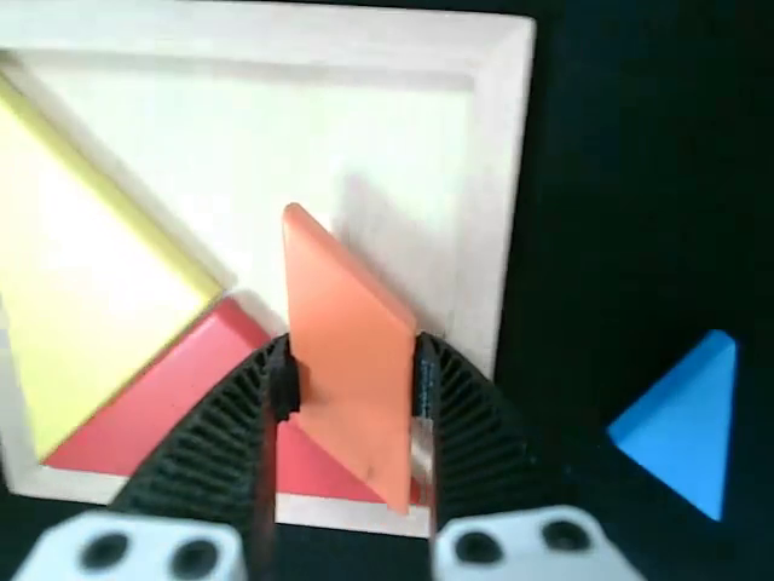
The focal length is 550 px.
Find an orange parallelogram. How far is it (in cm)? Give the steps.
Pixel: (352, 352)
Endpoints: (297, 361), (413, 355)
Size in pixels = √((413 − 297)² + (361 − 355)²) = 116 px
Physical size ≈ 2.7 cm
Depth = focal length × physical size ÷ size in pixels = 550 × 2.7 ÷ 116 = 12.8 cm
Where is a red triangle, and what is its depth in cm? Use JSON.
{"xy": [168, 412], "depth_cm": 14.6}
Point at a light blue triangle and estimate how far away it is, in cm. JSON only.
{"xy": [685, 416], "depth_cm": 12.9}
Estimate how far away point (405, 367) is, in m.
0.123
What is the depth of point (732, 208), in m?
0.118
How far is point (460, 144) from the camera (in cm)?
11.7
